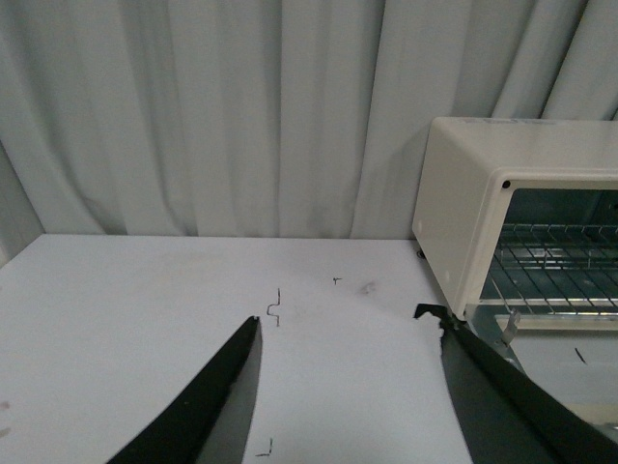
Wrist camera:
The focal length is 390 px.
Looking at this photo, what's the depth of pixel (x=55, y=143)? It's 0.528 meters away.
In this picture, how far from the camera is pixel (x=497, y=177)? About 0.349 meters.
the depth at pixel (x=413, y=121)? About 0.513 meters.
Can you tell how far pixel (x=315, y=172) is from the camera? Around 0.554 meters.
